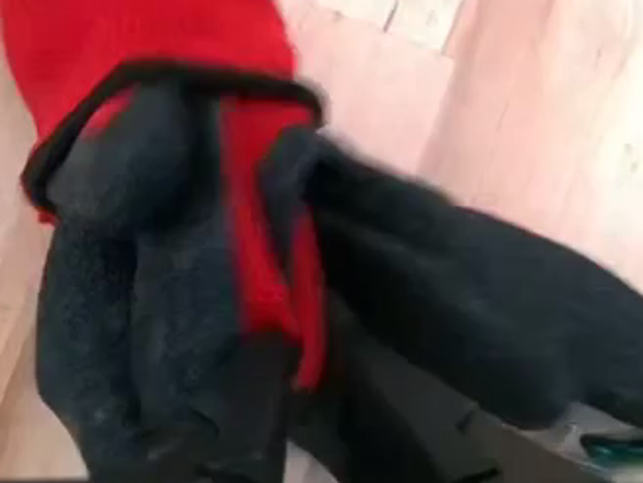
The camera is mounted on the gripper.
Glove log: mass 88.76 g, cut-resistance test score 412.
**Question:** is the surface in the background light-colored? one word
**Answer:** Yes

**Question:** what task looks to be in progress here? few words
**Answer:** Handling a work glove

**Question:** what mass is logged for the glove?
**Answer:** The glove's logged mass is 88.76 g.

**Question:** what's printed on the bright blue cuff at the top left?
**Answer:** The cuff at the top left is red, not blue, and no print is visible on it.

**Question:** how far away is the red-and-black glove seen at (195, 187) from the camera in this shot
**Answer:** About 11.0 cm.

**Question:** On which side, left or right, of the fingers is the red-and-black glove seen at (195, 187)?
**Answer:** Left.

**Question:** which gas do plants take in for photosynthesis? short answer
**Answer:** Carbon dioxide

